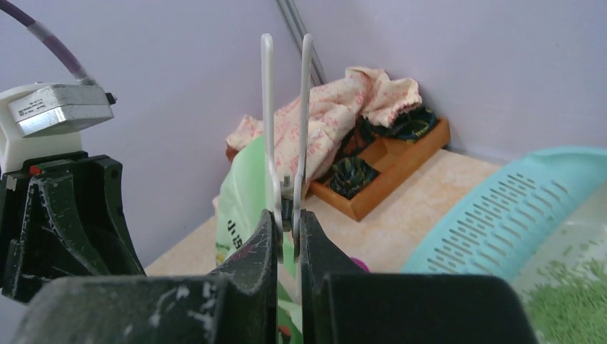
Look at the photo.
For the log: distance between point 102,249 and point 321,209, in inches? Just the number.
16.7
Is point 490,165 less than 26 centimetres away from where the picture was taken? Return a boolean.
False
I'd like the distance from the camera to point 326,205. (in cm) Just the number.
62.1
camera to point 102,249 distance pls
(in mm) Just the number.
238
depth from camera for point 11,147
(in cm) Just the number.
19.0
